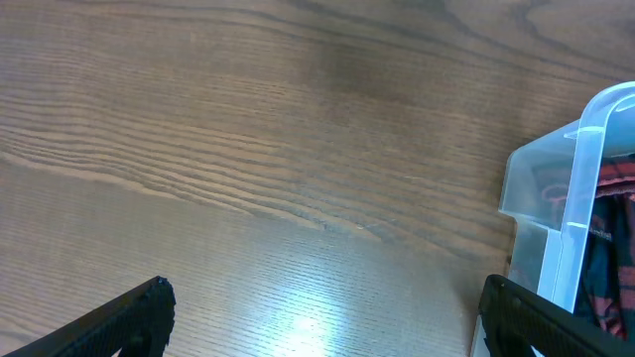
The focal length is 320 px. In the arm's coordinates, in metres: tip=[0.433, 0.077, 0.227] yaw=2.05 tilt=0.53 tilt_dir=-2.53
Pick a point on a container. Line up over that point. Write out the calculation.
Container: pixel (571, 169)
Going straight down, the gripper lands at: (336, 227)
Offset right in the image ≈ 0.145 m
Offset up in the image ≈ 0.047 m
Image right, in the arm's axes = (cos(yaw), sin(yaw)) = (cos(2.05), sin(2.05)) = (-0.461, 0.887)
Image up, in the arm's axes = (-sin(yaw), cos(yaw)) = (-0.887, -0.461)
Move = offset right × image right + offset up × image up = 0.145 × (-0.461, 0.887) + 0.047 × (-0.887, -0.461) = (-0.109, 0.107) m
Target = tip + move = (0.433, 0.077) + (-0.109, 0.107) = (0.324, 0.184) m
Length of the move = √((-0.109)² + 0.107²) = 0.153 m
Lined up already (within 0.02 m)? 0.153 ≥ 0.02, so no
